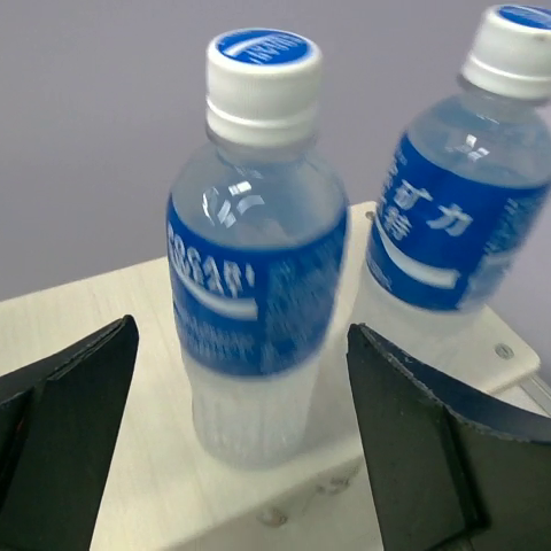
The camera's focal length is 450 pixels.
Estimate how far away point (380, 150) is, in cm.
56.2
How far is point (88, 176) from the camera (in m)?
0.409
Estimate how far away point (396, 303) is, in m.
0.211
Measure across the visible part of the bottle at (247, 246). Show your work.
Actual size ≈ 5.7 cm
Endpoints: (168, 233), (340, 262)
Size in pixels = sqrt((340 - 168)^2 + (262 - 233)^2) = 174 px
